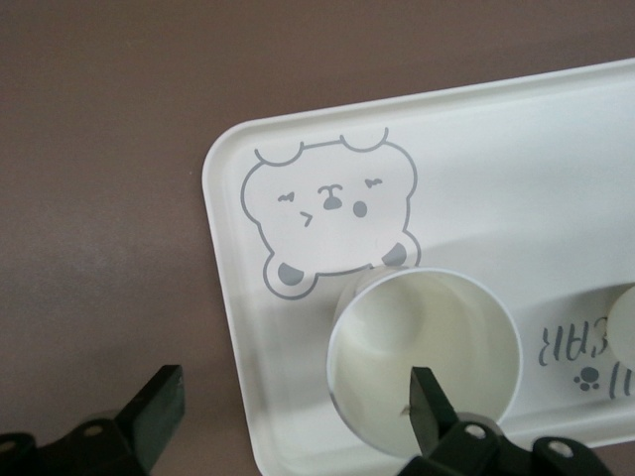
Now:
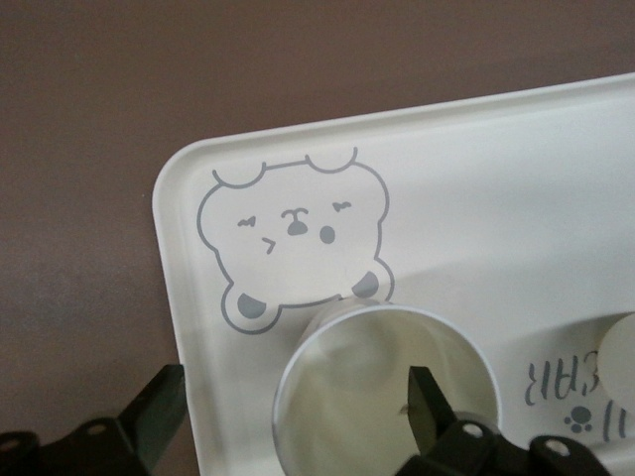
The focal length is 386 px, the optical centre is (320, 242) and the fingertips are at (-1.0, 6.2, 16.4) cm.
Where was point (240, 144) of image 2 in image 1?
[280, 125]
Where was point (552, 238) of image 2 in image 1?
[563, 214]
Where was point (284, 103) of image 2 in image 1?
[319, 86]
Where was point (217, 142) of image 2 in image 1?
[259, 123]
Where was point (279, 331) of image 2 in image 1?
[316, 296]
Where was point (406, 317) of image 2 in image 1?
[434, 280]
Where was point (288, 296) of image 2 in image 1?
[324, 265]
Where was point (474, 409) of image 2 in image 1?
[497, 365]
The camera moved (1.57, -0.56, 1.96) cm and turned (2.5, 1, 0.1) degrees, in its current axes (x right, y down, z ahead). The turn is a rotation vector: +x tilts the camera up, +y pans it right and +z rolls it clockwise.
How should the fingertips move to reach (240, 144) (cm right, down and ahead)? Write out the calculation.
Match in image 1: (280, 125)
Lens distortion: small
Without the rotation = (280, 125) rotated by (-2.5, -1, -0.1) degrees = (274, 143)
Parallax in x = 274 - 240 = 34 px
Pixels from centre = 274 - 320 = -46 px
Depth = (focal length × move right - pixels from centre × move ahead) / parallax = (386 × 1.57 - (-46) × 1.96) / 34 = (606.02 - (-90.16)) / 34 = 696.18 / 34 = 20.5 cm
Right of the camera = (x - centre x) × depth / focal length = (240 - 320) × 20.5 / 386 = -4.2 cm
Down from the camera = (y - centre y) × depth / focal length = (144 - 242) × 20.5 / 386 = -5.2 cm
From the fingertips = (right, down, depth) - fingertips = (-4.2, -5.2, 20.5) - (-1.0, 6.2, 16.4) = (-3.2, -11.4, 4.1) cm
Is that point where the fingertips would close? no
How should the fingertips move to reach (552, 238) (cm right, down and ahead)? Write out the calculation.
Match in image 1: (563, 214)
Lens distortion: small
Without the rotation = (563, 214) rotated by (-2.5, -1, -0.1) degrees = (553, 231)
Parallax in y = 231 - 238 = -7 px, too small to triangulate
Estimated depth ≈ 21.5 cm
Right of the camera = (x - centre x) × depth / focal length = (552 - 320) × 21.5 / 386 = 12.9 cm
Down from the camera = (y - centre y) × depth / focal length = (238 - 242) × 21.5 / 386 = -0.2 cm
From the fingertips = (right, down, depth) - fingertips = (12.9, -0.2, 21.5) - (-1.0, 6.2, 16.4) = (13.9, -6.4, 5.1) cm
Is that point where the fingertips would close? no
